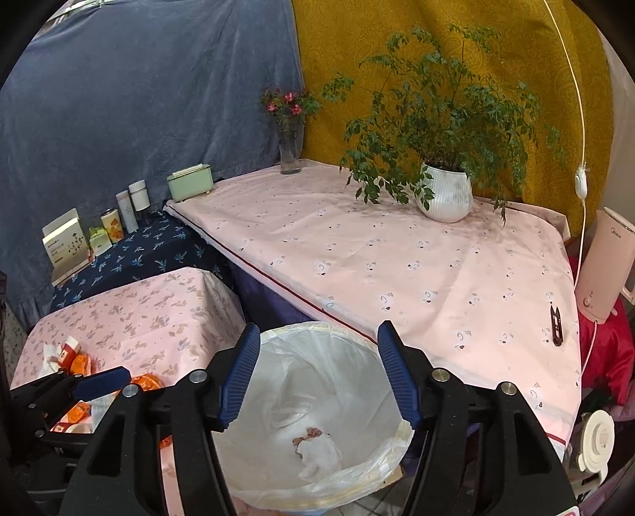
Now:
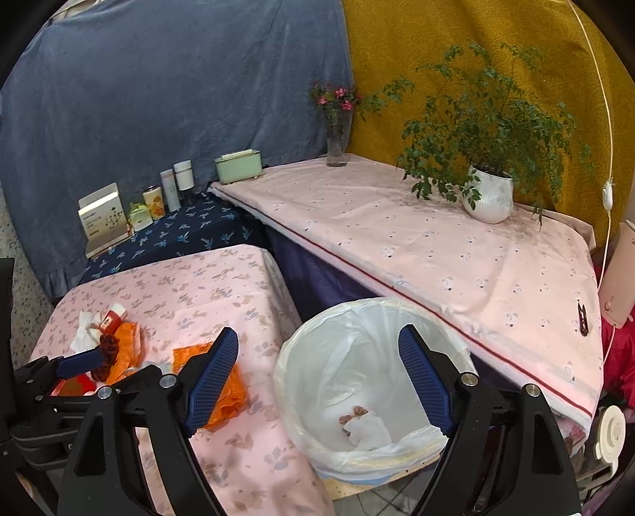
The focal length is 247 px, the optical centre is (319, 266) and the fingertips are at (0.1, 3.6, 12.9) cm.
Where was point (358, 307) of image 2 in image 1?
[285, 334]
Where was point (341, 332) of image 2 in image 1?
[274, 359]
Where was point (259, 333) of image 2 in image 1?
[188, 365]
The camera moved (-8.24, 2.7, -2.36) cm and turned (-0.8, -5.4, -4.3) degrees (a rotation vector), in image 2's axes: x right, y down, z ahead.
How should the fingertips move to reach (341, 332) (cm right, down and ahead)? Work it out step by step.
In image 1: (274, 359)
Lens distortion: too large to triangulate
Depth ≈ 38.3 cm
Right of the camera ≈ 3.6 cm
Down from the camera ≈ 10.5 cm
Offset = (right, down, depth) - fingertips = (3.6, 10.5, 38.3) - (0.1, 3.6, 12.9) = (3.5, 6.9, 25.4) cm
Between the fingers? no
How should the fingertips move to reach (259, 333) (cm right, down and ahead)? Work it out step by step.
In image 1: (188, 365)
Lens distortion: too large to triangulate
Depth ≈ 34.5 cm
Right of the camera ≈ -8.7 cm
Down from the camera ≈ 9.8 cm
Offset = (right, down, depth) - fingertips = (-8.7, 9.8, 34.5) - (0.1, 3.6, 12.9) = (-8.8, 6.2, 21.6) cm
Between the fingers? no
